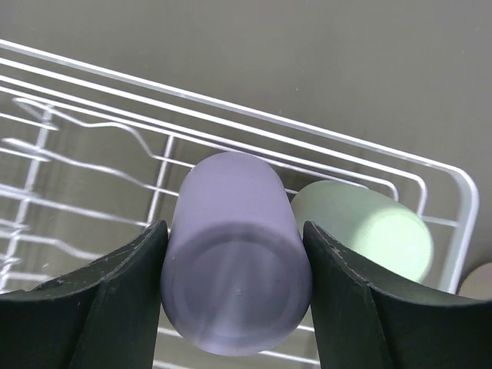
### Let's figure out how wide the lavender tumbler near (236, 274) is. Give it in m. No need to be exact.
0.06 m

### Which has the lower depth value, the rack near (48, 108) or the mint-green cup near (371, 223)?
the mint-green cup

